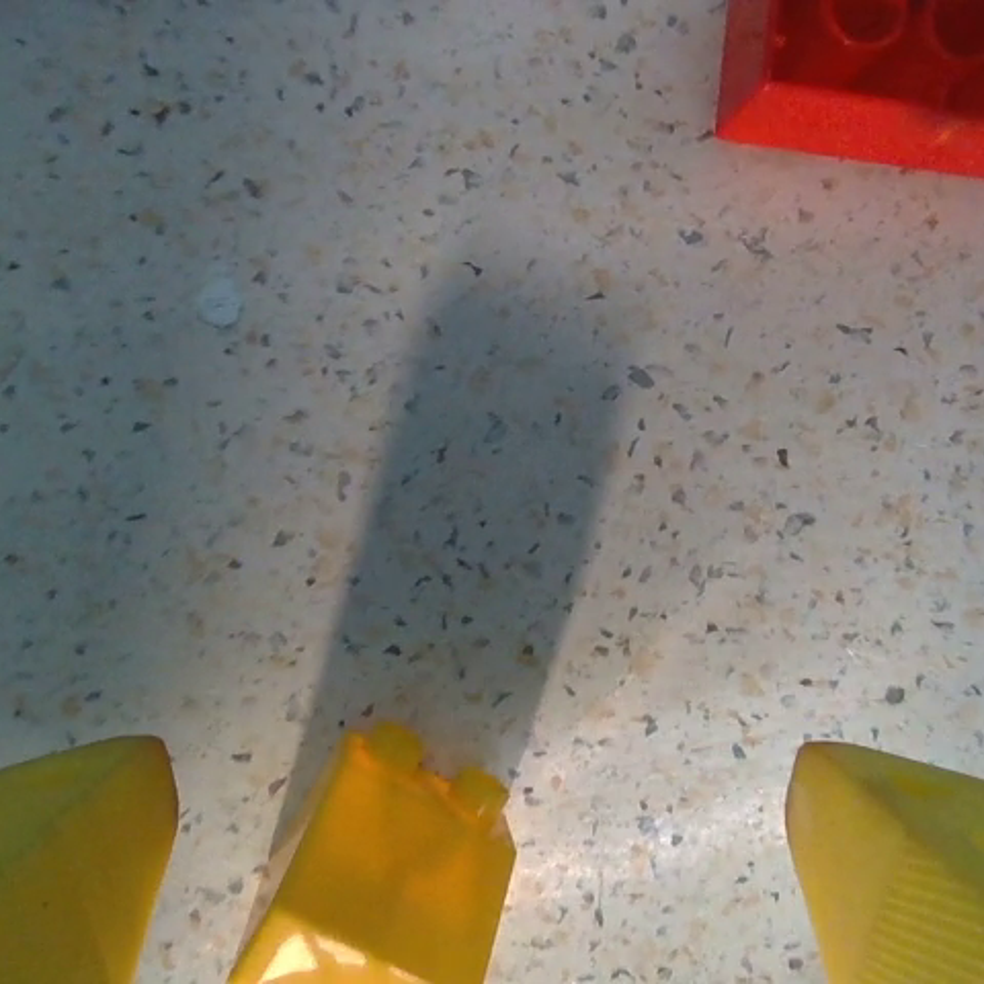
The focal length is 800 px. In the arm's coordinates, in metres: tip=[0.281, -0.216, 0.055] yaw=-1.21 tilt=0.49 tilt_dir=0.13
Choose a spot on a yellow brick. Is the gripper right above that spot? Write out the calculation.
Yellow brick: pixel (390, 882)
Going straight down, the gripper lands at: (448, 692)
Gap right in the picture ≈ -0.010 m
Gap up in the picture ≈ -0.020 m
Picture right, in the arm's axes = (cos(yaw), sin(yaw)) = (cos(-1.21), sin(-1.21)) = (0.353, -0.936)
Picture up, in the arm's axes = (-sin(yaw), cos(yaw)) = (0.936, 0.353)
Move = gap right * picture right + gap up * picture up = -0.010 * (0.353, -0.936) + (-0.020) * (0.936, 0.353) = (-0.022, 0.002) m
Target = tip + move = (0.281, -0.216) + (-0.022, 0.002) = (0.259, -0.214) m
Length of the move = sqrt((-0.022)^2 + 0.002^2) = 0.022 m
Lined up (within 0.02 m)? 0.022 >= 0.02, so no
